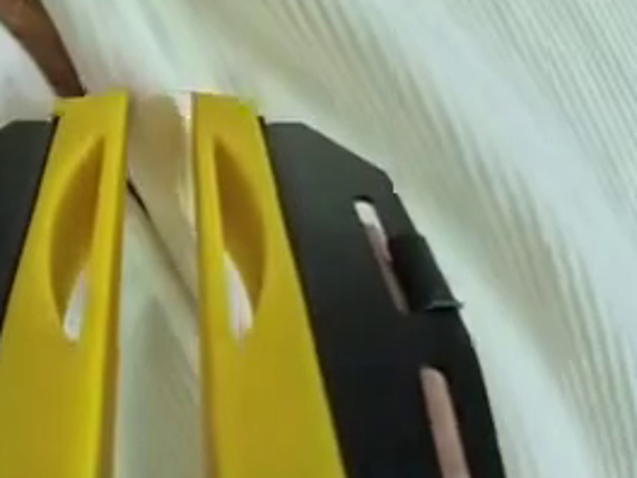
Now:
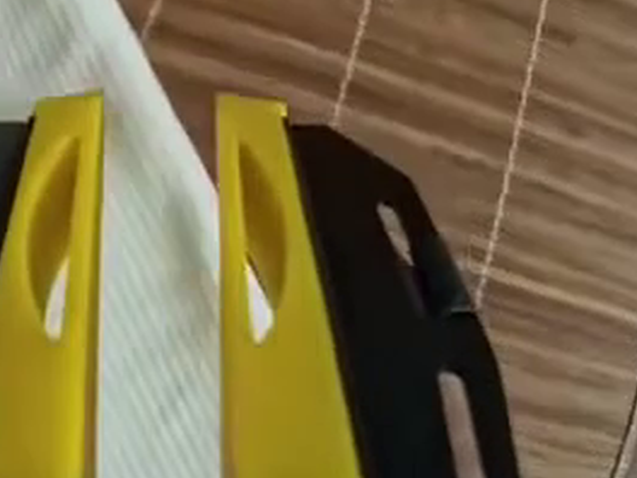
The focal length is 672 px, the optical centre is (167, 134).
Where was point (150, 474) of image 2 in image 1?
out of view
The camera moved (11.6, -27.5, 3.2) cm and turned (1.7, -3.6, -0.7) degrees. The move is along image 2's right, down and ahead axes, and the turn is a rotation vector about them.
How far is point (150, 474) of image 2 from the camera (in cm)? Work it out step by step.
Match in image 1: out of view, so can't triangulate
Estimated depth ≈ 15.6 cm
